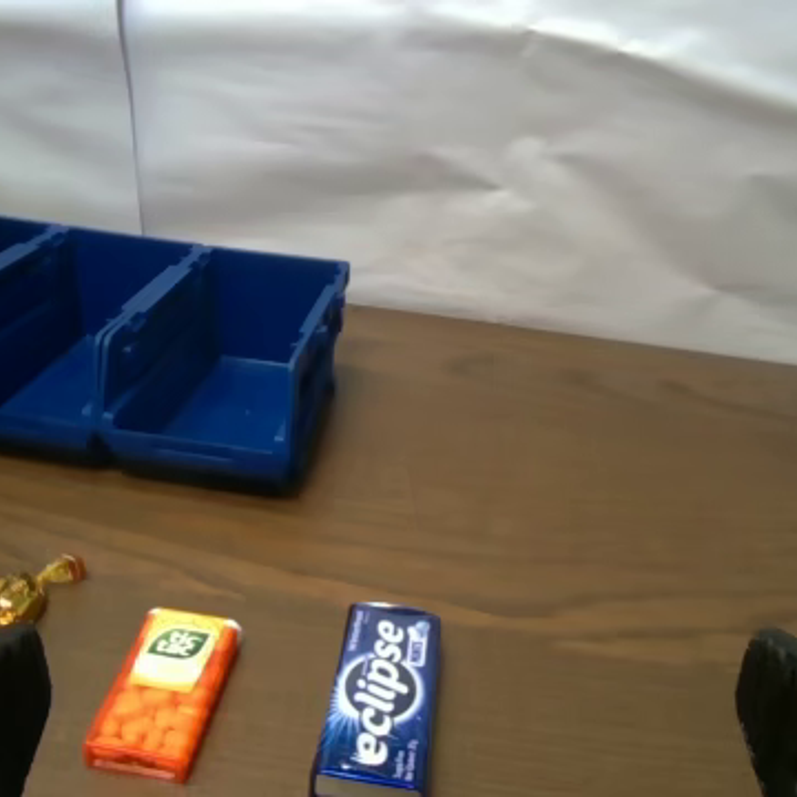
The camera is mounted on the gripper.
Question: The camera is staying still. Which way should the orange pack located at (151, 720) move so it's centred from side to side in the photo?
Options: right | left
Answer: right

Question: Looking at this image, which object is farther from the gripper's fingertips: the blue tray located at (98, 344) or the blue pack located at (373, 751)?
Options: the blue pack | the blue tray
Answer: the blue tray

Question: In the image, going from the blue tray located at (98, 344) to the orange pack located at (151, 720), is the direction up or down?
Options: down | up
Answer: down

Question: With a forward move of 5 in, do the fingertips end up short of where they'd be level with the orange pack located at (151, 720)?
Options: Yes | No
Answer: No

